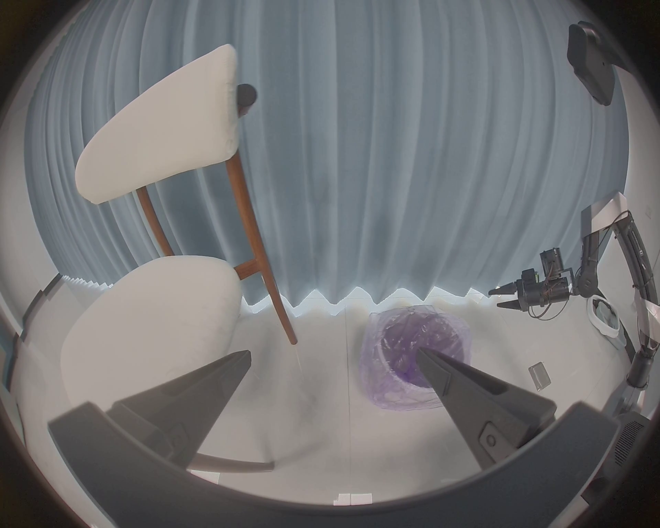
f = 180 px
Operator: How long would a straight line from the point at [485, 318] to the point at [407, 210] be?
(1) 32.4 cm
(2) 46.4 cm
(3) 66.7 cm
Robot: 3
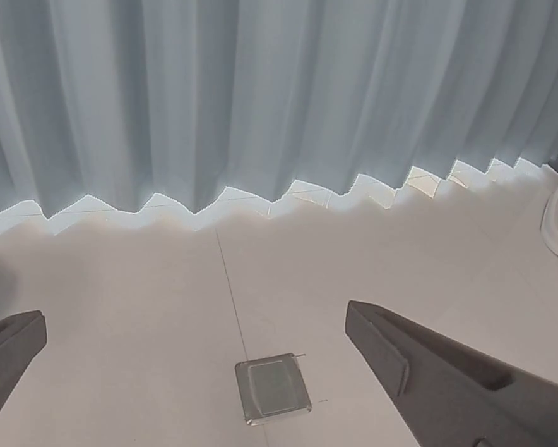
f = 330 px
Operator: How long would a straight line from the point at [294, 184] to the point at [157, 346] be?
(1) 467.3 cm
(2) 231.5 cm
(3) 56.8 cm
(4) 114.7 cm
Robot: 3
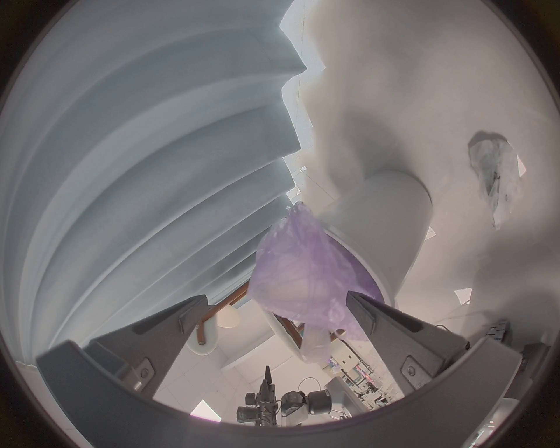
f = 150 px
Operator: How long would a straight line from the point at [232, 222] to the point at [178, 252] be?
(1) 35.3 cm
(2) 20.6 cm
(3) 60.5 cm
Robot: 2
